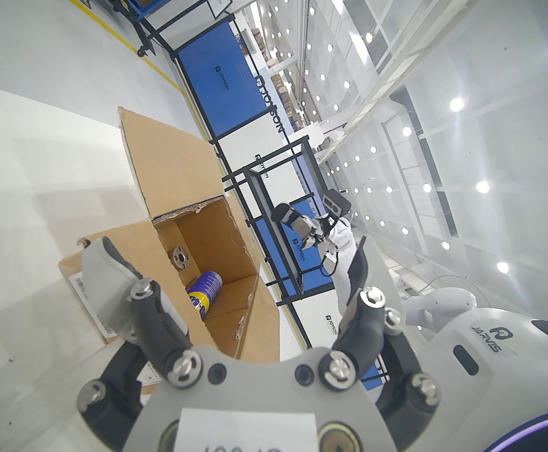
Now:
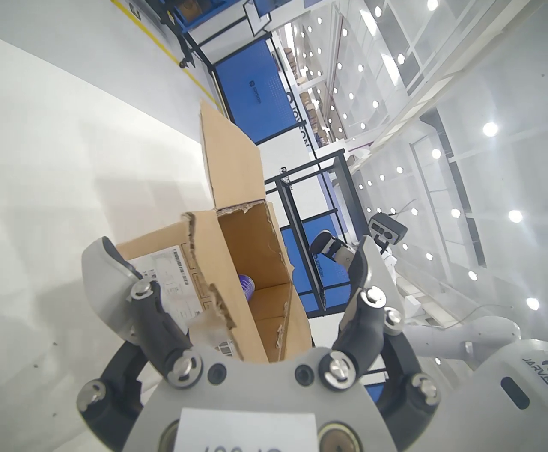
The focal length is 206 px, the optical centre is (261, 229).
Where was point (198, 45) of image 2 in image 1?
[156, 31]
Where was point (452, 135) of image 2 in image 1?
[421, 112]
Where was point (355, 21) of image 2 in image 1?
[321, 0]
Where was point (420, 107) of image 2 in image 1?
[389, 86]
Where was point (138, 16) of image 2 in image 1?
[88, 6]
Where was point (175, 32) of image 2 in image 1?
[130, 19]
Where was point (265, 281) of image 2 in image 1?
[231, 275]
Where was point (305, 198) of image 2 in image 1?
[280, 185]
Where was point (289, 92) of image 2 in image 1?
[258, 76]
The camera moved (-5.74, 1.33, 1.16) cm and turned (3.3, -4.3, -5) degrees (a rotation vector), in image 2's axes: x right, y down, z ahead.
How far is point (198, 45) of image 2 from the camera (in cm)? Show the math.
Same point in image 1: (156, 31)
Lens distortion: too large to triangulate
Estimated depth: about 276.3 cm
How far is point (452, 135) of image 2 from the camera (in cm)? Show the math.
Same point in image 1: (421, 112)
Lens distortion: too large to triangulate
Estimated depth: about 379.1 cm
